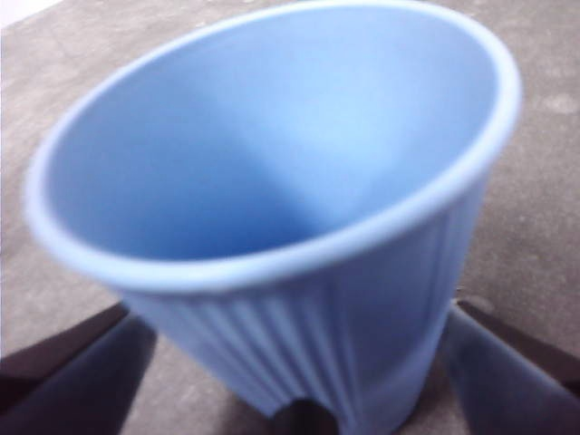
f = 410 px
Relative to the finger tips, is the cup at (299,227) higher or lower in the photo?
Higher.
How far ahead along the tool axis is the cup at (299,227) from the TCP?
0.7 inches.
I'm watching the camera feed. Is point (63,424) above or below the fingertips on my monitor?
Below.
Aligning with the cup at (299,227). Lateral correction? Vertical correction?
Right: 0.0 inches / up: 0.7 inches.
